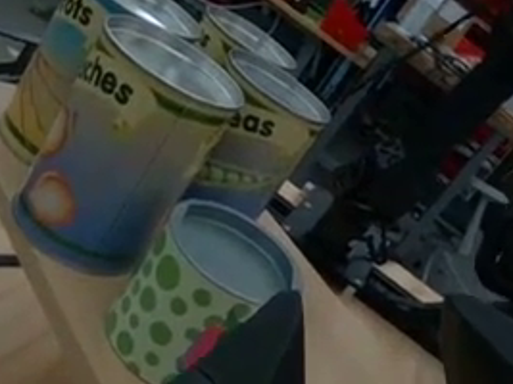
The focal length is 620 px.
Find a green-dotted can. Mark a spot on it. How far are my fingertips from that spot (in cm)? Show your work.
Where the fingertips would meet: at (382, 326), depth ≈ 11.0 cm
Green-dotted can: at (216, 267), depth ≈ 24.8 cm
Ahead = object depth − fingertip depth = 24.8 − 11.0 = 13.8 cm
Right of the fingertips ≈ -5.3 cm
Down from the fingertips ≈ 0.1 cm
Total distance = √(ahead² + right² + down²) = √(13.8² + (-5.3)² + 0.1²) = 14.8 cm
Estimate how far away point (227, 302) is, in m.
0.234
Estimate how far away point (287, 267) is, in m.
0.278
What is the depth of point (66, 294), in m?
0.264
